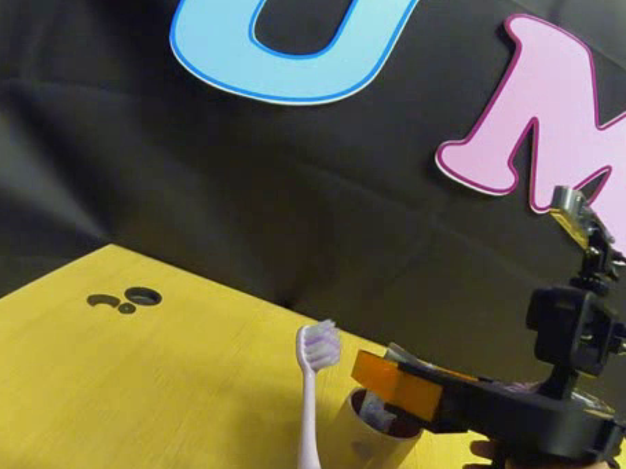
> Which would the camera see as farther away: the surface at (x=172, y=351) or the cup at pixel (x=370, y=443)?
It's the surface at (x=172, y=351).
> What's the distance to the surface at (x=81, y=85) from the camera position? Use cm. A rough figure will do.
Roughly 53 centimeters from the viewpoint.
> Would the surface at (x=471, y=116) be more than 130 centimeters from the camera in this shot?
No
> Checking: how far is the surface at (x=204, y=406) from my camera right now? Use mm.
Approximately 394 millimeters.
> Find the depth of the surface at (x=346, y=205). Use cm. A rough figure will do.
The surface at (x=346, y=205) sits about 58 centimeters away.
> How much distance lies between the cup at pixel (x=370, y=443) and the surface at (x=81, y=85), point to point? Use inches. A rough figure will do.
I'd say 24 inches.
